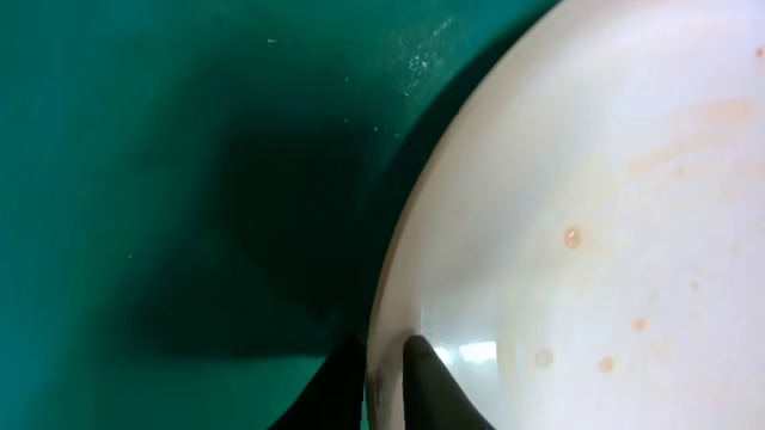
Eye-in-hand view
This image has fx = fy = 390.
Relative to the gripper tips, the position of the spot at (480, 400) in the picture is lower.
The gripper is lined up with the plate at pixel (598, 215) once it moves 5.5cm to the right and 2.9cm up.
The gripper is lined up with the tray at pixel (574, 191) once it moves 4.8cm to the right and 3.5cm up.
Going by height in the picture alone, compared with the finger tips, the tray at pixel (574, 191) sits higher.
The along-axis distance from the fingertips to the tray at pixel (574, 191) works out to 1.8cm.
